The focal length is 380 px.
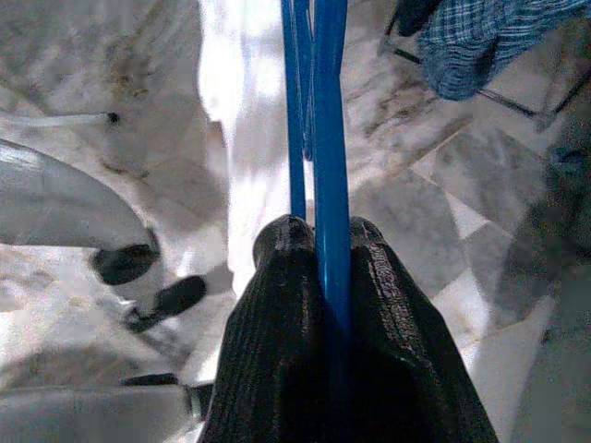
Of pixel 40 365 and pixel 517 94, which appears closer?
pixel 40 365

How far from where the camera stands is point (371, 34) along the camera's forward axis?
110.7cm

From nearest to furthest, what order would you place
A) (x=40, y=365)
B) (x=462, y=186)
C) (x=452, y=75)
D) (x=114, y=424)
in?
(x=114, y=424), (x=452, y=75), (x=40, y=365), (x=462, y=186)

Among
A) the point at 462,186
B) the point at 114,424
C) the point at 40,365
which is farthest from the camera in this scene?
the point at 462,186

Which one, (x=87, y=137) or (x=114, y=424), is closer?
(x=114, y=424)

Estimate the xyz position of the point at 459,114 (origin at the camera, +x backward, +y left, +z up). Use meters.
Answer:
(-1.010, -0.445, 0.284)

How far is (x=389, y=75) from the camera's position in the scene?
1048 mm

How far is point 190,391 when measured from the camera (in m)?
0.464

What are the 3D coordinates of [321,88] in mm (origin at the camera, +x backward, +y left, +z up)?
(-75, -5, 26)

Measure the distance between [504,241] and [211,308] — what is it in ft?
2.262

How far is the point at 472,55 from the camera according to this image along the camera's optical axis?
54.4 centimetres

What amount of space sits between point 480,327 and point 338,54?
868 mm

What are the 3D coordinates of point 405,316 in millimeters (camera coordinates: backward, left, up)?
(-60, -18, -16)

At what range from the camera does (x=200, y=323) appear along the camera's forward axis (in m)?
0.770

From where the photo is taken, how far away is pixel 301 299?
0.201 feet

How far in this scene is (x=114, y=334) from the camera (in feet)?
2.495

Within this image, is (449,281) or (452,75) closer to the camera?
(452,75)

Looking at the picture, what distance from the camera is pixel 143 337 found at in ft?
2.478

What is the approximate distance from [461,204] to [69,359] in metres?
0.924

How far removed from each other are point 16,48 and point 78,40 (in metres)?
0.167

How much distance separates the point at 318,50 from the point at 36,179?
1.176 feet

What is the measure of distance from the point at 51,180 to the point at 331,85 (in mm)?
372

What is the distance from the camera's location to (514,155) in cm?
96.8
